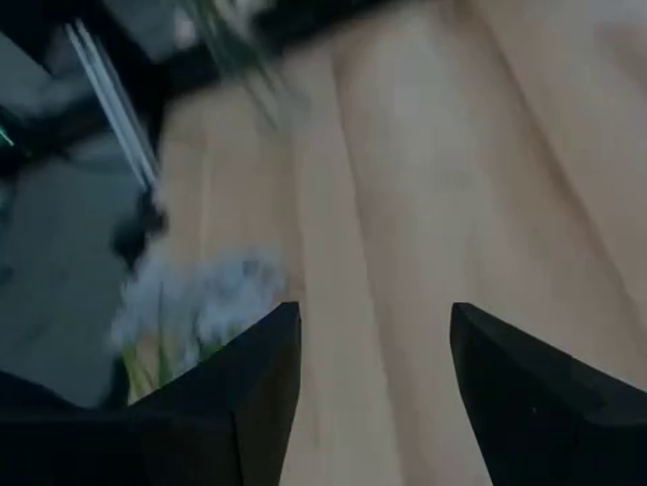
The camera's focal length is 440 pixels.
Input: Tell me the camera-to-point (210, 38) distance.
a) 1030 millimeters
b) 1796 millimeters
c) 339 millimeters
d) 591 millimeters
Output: c
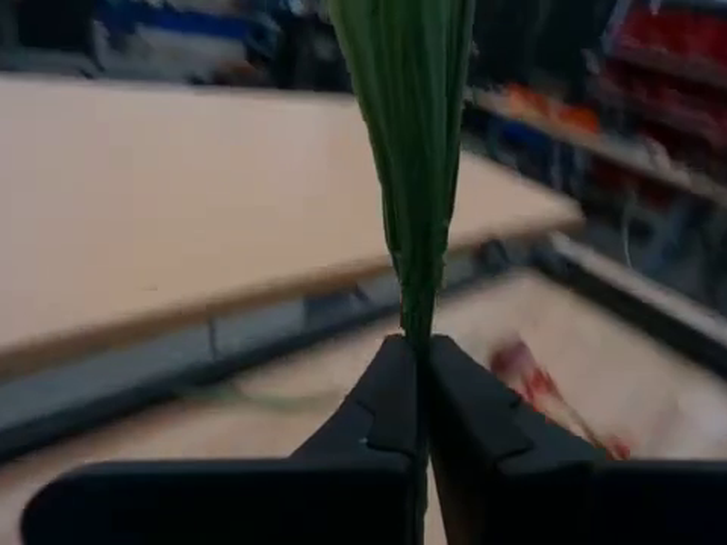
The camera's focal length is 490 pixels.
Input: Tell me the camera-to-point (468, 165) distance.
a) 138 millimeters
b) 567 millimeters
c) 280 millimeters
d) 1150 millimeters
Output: d
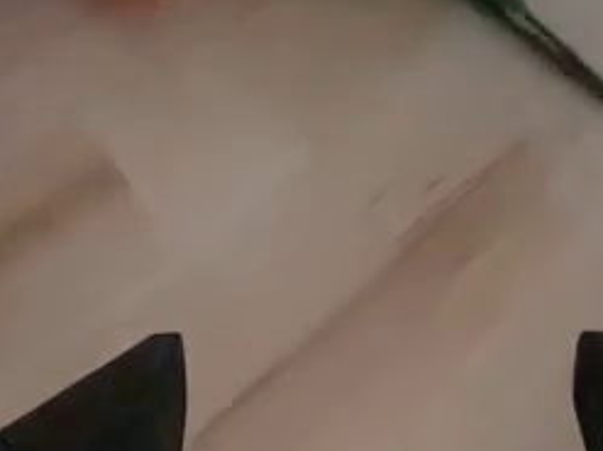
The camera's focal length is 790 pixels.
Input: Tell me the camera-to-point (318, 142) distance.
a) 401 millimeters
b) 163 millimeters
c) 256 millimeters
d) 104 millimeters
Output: c
